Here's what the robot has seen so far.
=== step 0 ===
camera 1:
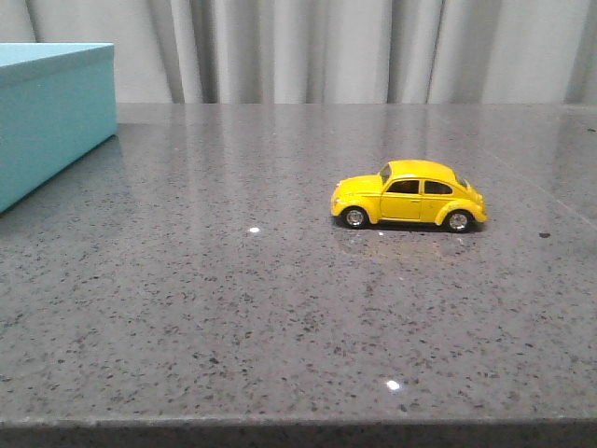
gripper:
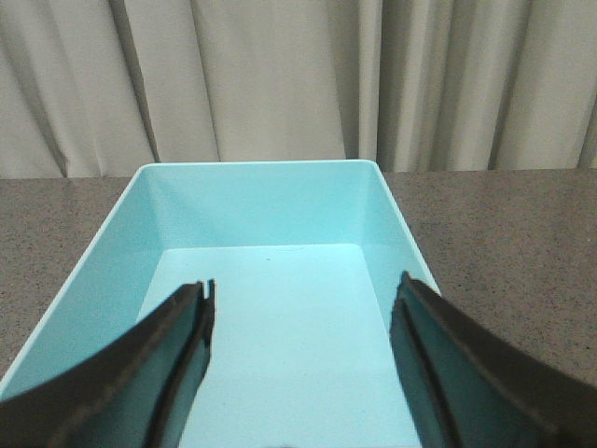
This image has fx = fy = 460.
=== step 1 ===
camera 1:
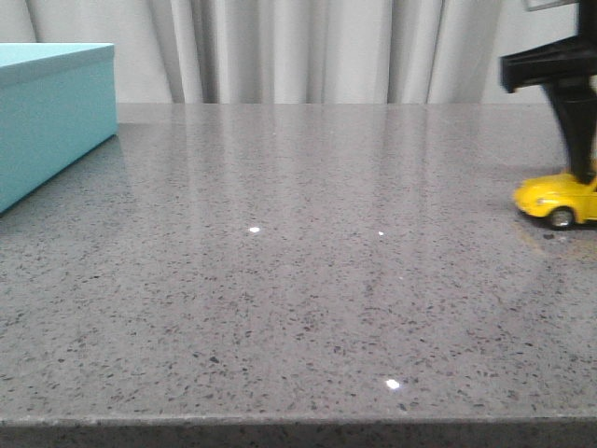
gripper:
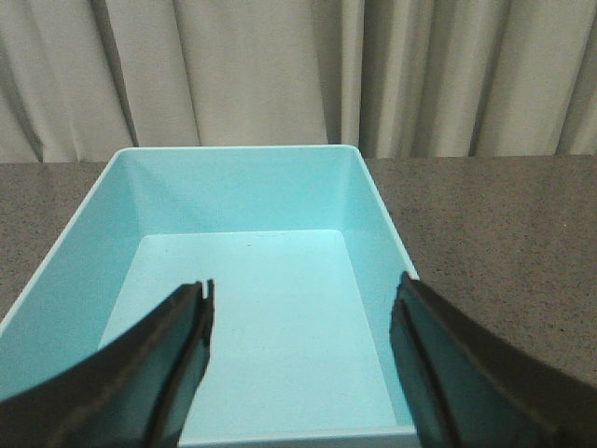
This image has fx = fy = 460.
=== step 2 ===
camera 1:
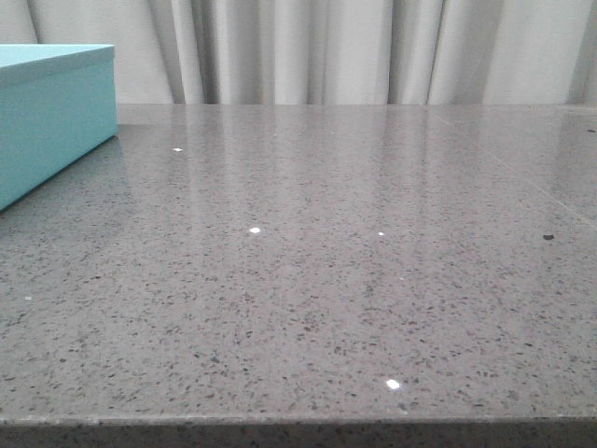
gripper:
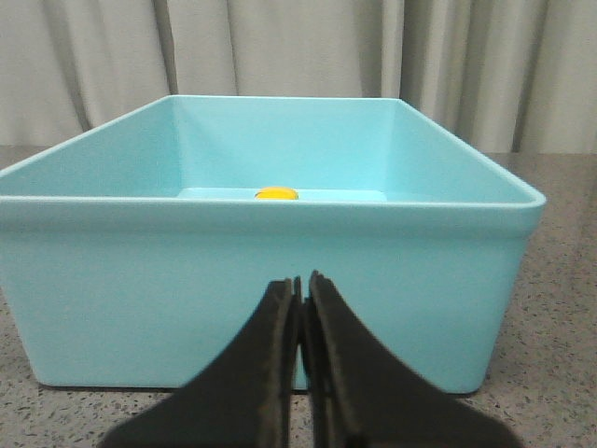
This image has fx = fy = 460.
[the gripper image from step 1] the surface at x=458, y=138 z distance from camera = 69.5 centimeters
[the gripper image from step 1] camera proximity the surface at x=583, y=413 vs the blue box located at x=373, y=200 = The surface at x=583, y=413
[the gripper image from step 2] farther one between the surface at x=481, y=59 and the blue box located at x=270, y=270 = The surface at x=481, y=59
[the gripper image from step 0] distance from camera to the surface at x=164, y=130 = 63.8 centimeters
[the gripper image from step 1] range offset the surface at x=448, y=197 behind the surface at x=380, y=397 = 27.1 centimeters
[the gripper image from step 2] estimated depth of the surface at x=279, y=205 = 18.1 centimeters
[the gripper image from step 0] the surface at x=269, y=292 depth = 44.9 centimeters
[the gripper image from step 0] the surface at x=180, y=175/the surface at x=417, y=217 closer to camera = The surface at x=180, y=175
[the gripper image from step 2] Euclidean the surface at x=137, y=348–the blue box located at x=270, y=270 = 7.5 centimeters
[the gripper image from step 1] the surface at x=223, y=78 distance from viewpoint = 62.6 centimeters
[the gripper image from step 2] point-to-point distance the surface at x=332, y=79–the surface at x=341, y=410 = 62.1 centimeters
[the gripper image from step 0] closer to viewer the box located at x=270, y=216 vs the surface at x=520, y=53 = The box located at x=270, y=216
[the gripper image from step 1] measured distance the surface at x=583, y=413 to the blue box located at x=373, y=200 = 32.7 centimeters
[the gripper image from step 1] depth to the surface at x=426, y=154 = 73.3 centimeters
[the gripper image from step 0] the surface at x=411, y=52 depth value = 61.7 centimeters
